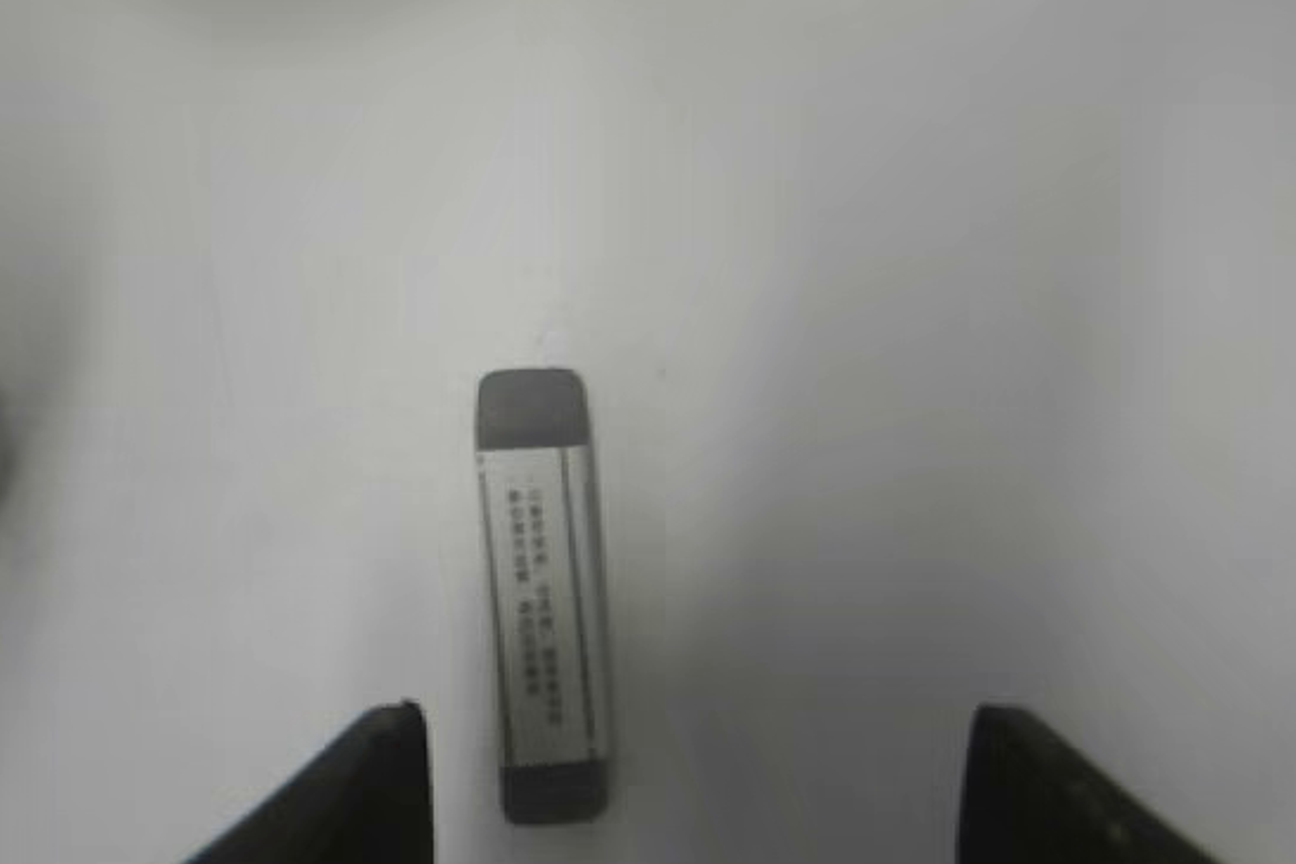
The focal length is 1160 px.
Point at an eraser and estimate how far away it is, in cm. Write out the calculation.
Location: (543, 597)
Edge pixels: (529, 370), (563, 823)
Apparent size = √((563 - 529)² + (823 - 370)²) = 454 px
Physical size ≈ 6.8 cm
Depth = focal length · physical size / apparent size = 1160 · 6.8 / 454 = 17.4 cm
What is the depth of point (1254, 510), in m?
0.18
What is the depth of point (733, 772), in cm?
17.8
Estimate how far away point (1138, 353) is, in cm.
17.7
